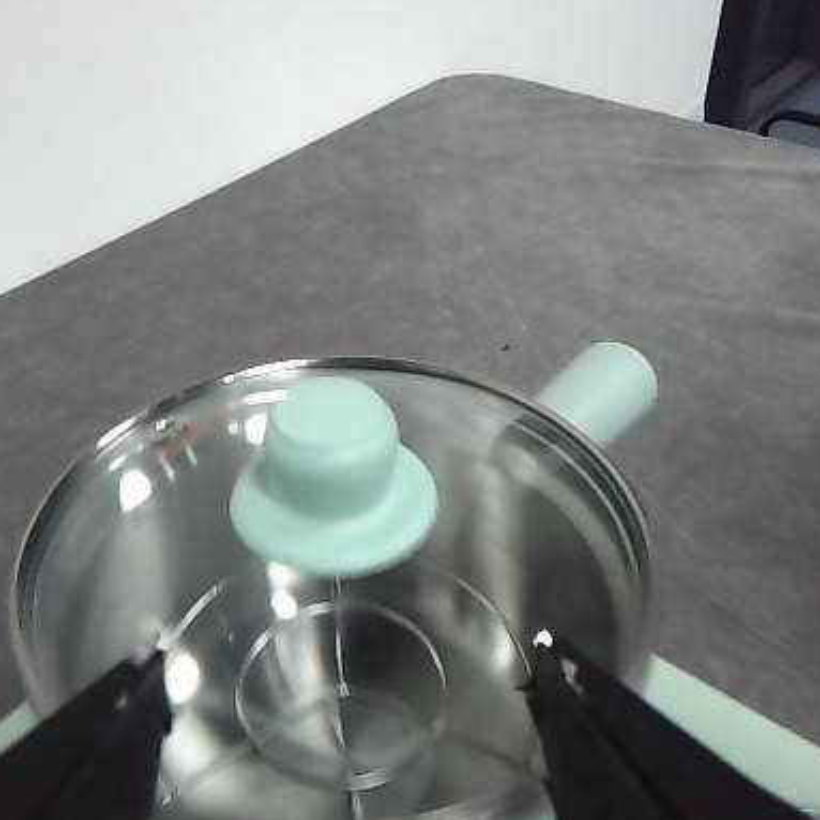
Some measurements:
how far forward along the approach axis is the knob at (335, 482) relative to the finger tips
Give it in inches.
about 3.7 in
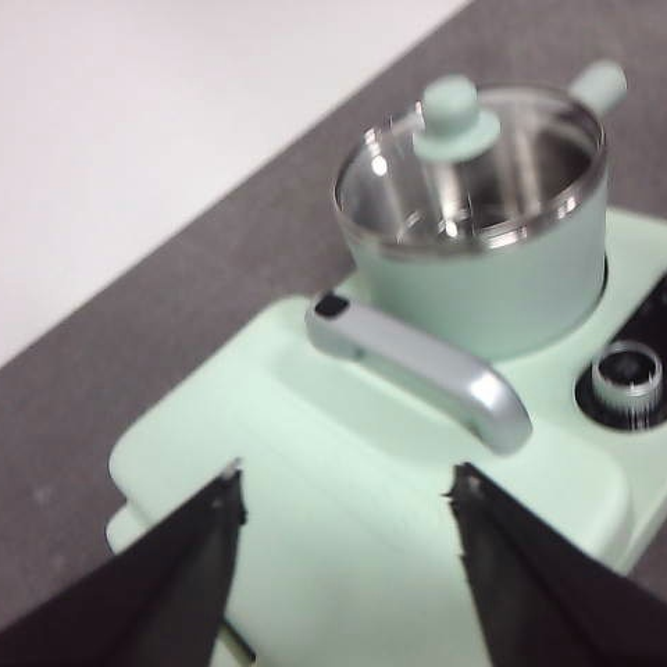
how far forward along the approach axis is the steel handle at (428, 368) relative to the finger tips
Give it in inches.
about 6.5 in
